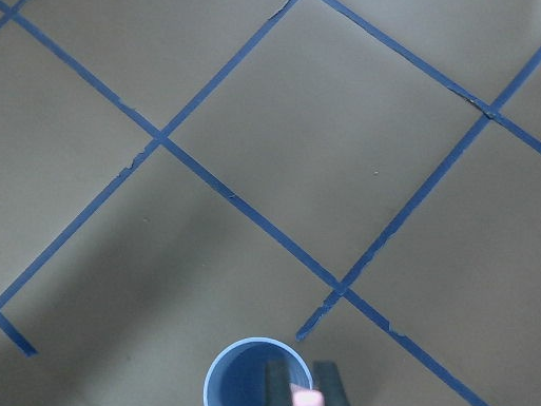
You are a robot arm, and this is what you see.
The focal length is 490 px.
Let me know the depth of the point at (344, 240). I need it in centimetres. 48cm.
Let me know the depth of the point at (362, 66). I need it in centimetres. 53cm.
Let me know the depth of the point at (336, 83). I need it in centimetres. 52cm.
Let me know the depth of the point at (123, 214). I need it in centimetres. 49cm.
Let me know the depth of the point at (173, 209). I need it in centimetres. 49cm.
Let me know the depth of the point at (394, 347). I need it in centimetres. 45cm.
